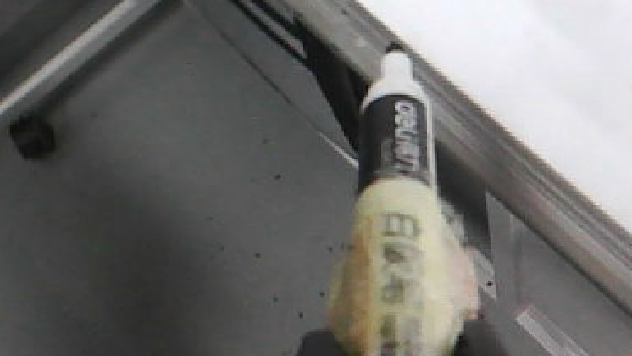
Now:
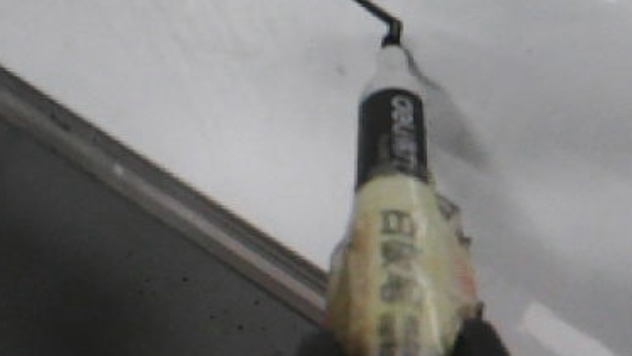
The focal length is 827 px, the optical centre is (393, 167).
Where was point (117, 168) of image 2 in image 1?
[363, 39]
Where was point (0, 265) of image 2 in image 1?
[87, 201]
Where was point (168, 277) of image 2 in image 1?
[242, 249]
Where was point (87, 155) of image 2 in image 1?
[334, 22]
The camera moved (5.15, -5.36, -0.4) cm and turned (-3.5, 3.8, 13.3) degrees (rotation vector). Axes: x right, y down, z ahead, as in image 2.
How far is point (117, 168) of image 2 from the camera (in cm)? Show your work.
Match in image 1: (363, 39)
Lens distortion: small
Corrected for the turn = (363, 39) rotated by (3.5, -3.8, -13.3) degrees = (273, 3)
Parallax in y = 3 - 168 = -165 px
Pixels from centre = 3 - 167 = -164 px
Depth = (focal length * move down - pixels from centre * move ahead) / parallax = (827 * (-5.36) - (-164) * (-0.4)) / (-165) = (-4432.72 - 65.6) / (-165) = -4498.32 / (-165) = 27.3 cm
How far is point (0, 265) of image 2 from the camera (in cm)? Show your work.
Match in image 1: (87, 201)
Lens distortion: small
Corrected for the turn = (87, 201) rotated by (3.5, -3.8, -13.3) degrees = (35, 229)
Parallax in y = 229 - 265 = -36 px
Pixels from centre = 229 - 167 = 62 px
Depth = (focal length * move down - pixels from centre * move ahead) / parallax = (827 * (-5.36) - 62 * (-0.4)) / (-36) = (-4432.72 - (-24.8)) / (-36) = -4407.92 / (-36) = 122.4 cm
